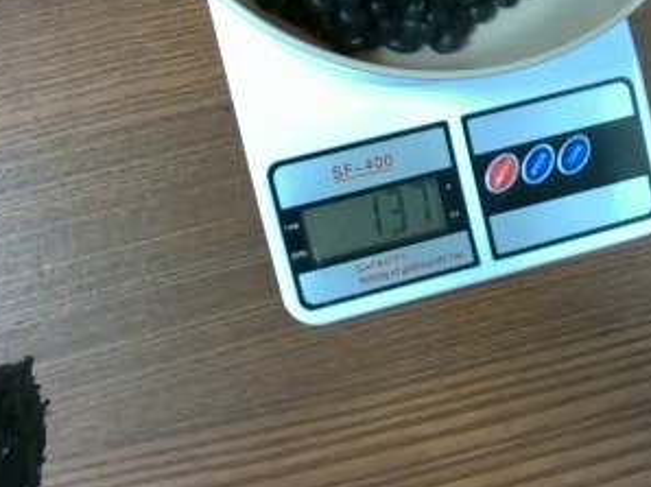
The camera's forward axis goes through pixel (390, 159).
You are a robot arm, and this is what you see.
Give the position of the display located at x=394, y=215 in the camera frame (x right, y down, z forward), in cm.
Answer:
(0.2, 2.1, 26.1)
